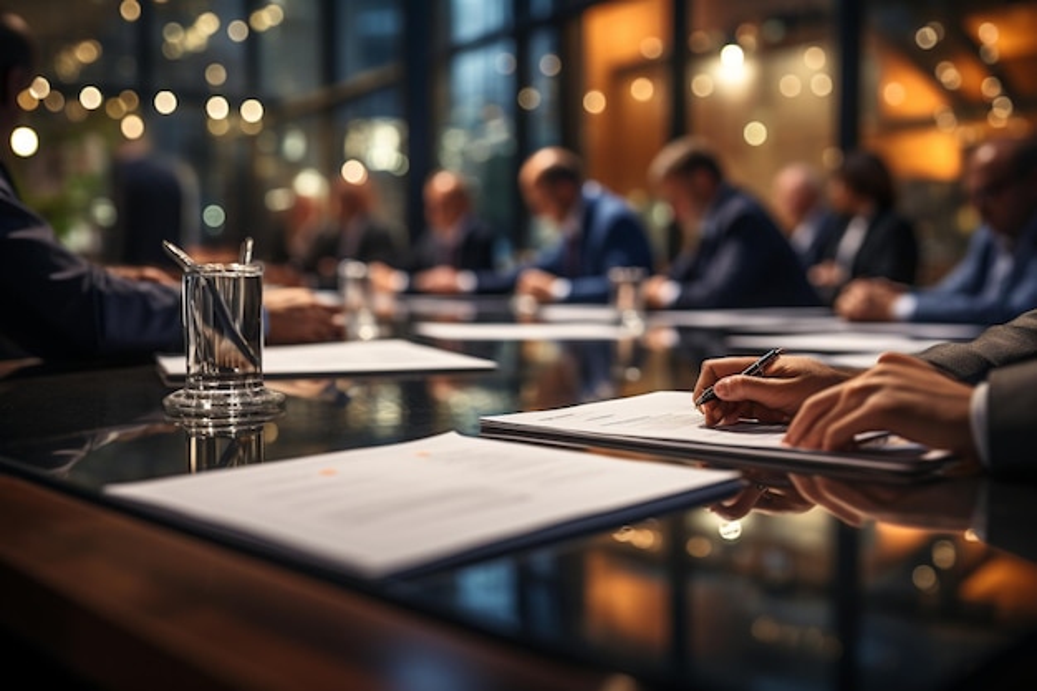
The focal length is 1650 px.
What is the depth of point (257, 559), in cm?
81.2
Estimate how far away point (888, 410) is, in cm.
95.1
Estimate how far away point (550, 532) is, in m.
0.836
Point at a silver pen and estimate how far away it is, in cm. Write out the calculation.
Position in the image: (746, 372)
Edge pixels: (694, 403), (781, 350)
Size in the image = √((781 - 694)² + (403 - 350)²) = 102 px
True size ≈ 6.9 cm
Depth = focal length · true size / size in the image = 1650 · 6.9 / 102 = 111.6 cm
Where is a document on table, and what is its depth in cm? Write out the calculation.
Position in the image: (424, 502)
Edge pixels: (106, 492), (737, 488)
Size in the image = √((737 - 106)² + (492 - 488)²) = 631 px
True size ≈ 33.5 cm
Depth = focal length · true size / size in the image = 1650 · 33.5 / 631 = 87.6 cm
